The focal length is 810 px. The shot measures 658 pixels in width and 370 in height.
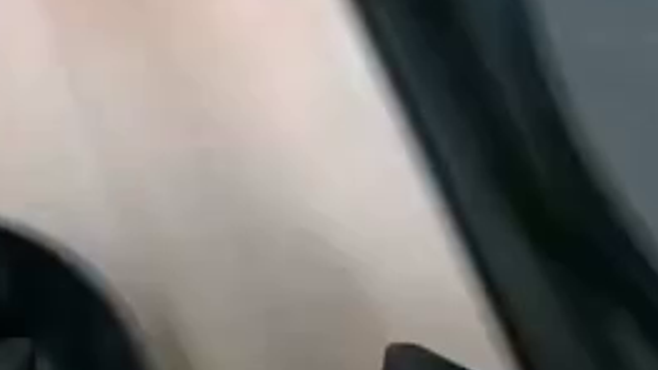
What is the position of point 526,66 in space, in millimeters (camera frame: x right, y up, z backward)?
(32, 20, -149)

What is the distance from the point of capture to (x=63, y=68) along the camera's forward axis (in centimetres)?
14.9

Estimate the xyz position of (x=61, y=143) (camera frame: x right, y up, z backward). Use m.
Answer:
(-0.050, 0.008, -0.146)

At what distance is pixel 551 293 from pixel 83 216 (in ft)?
0.264

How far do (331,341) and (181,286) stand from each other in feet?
0.090

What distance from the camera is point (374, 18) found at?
15.1cm

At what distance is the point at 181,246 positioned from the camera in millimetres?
142

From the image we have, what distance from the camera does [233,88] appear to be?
0.148 meters

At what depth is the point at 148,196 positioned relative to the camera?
0.472ft

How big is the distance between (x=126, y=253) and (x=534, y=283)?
0.225ft

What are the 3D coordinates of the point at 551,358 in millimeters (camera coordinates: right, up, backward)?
(35, -28, -139)

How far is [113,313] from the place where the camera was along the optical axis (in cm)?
12.3

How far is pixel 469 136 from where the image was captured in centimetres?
14.6

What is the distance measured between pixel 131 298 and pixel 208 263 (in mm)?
15

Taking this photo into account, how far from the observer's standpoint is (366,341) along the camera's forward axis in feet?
0.456

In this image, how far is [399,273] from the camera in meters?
0.141
